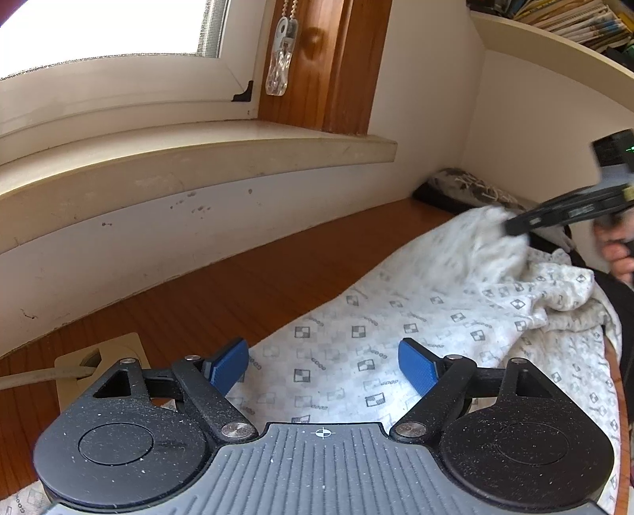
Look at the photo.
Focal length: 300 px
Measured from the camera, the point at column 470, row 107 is 63 centimetres away.
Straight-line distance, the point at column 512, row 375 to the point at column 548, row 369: 15 centimetres.
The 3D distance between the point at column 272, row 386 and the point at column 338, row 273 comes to 15 centimetres.
